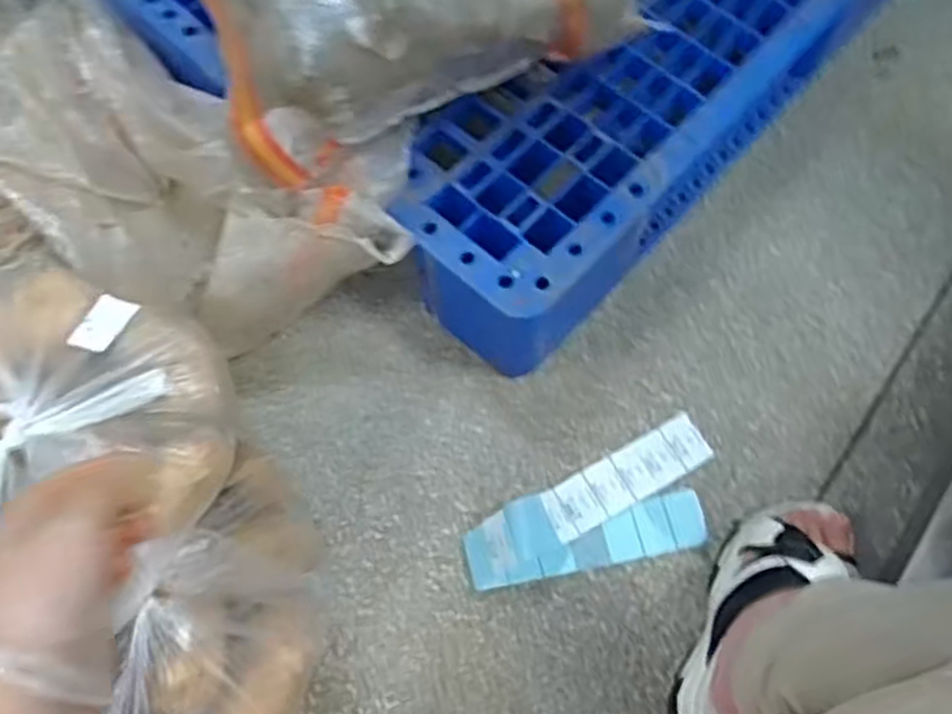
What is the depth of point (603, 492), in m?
0.702
